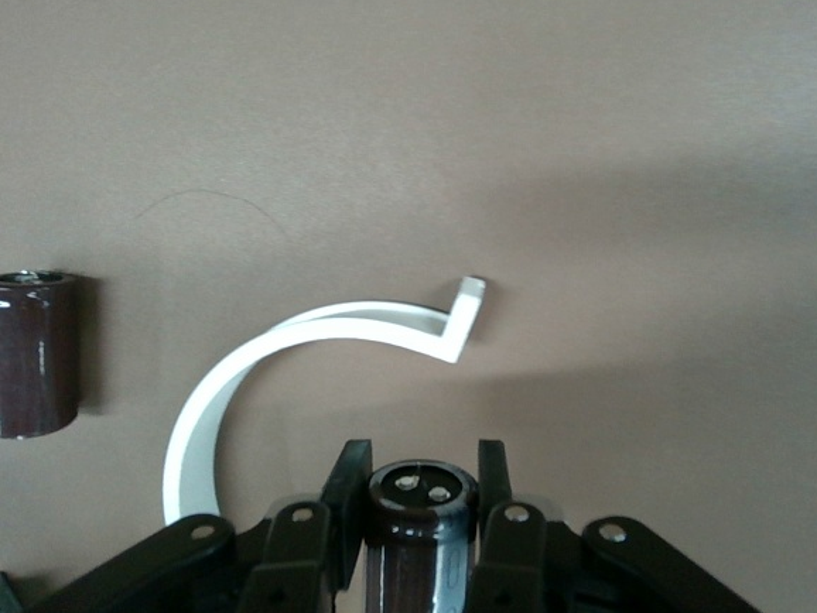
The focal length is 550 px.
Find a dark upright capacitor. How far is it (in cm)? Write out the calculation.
Pixel: (419, 526)
Endpoints: (365, 538), (472, 540)
Span in pixels = sqrt((472 - 365)^2 + (540 - 538)^2) = 107 px
True span ≈ 2.6 cm
Depth = focal length * true span / span in pixels = 550 * 2.6 / 107 = 13.4 cm
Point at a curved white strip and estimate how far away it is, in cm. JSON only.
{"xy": [284, 341], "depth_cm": 19.5}
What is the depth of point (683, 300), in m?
0.204
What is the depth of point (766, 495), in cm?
21.3
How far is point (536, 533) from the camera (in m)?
0.111
